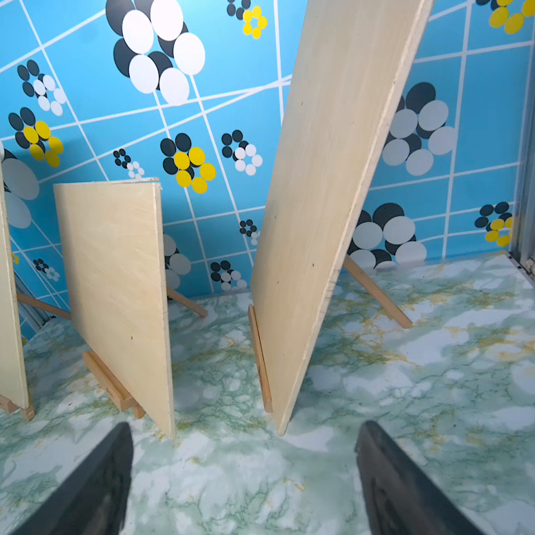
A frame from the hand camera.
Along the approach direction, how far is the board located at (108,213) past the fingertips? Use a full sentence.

The axial distance from the jaws to the board located at (108,213) is 0.325m.

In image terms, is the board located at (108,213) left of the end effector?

yes

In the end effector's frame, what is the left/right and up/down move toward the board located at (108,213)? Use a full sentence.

The sideways and vertical offset from the gripper's axis to the board located at (108,213) is 0.176m left and 0.033m down.

